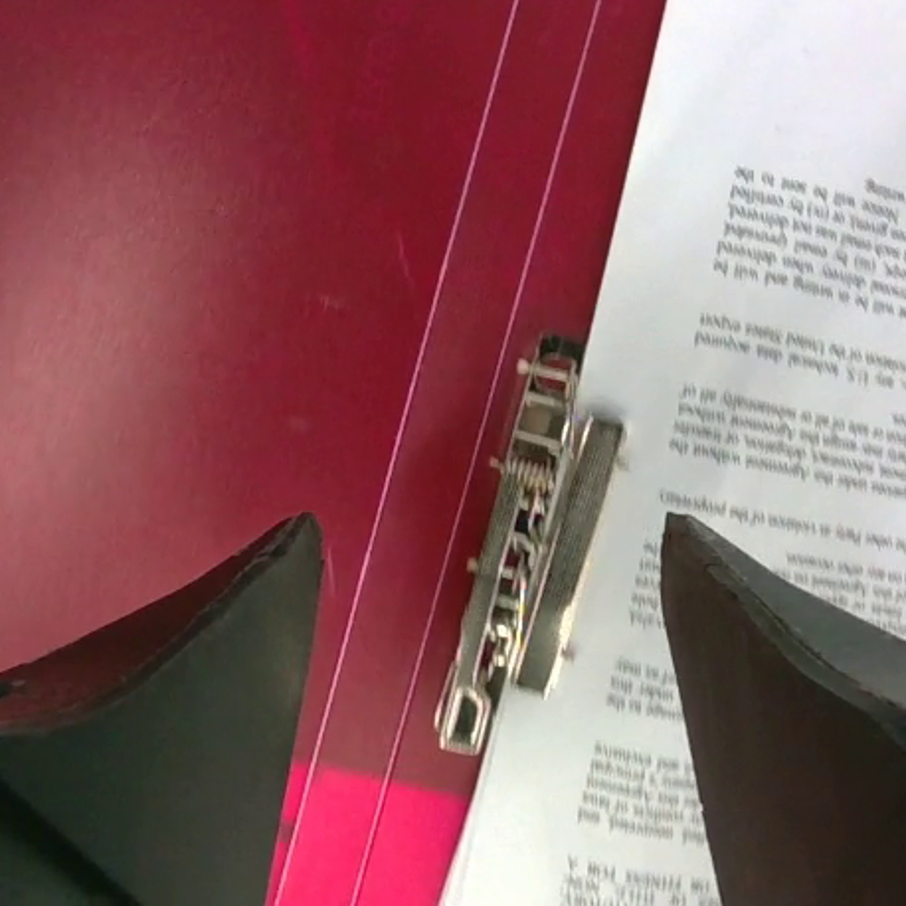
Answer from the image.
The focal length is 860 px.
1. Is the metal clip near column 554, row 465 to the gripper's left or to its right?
right
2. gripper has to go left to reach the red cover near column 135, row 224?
yes
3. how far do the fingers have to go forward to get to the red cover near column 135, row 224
77 millimeters
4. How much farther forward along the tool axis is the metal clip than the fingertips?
41 millimeters
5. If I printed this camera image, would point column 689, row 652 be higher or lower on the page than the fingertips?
lower
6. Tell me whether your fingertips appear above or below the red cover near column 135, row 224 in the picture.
below
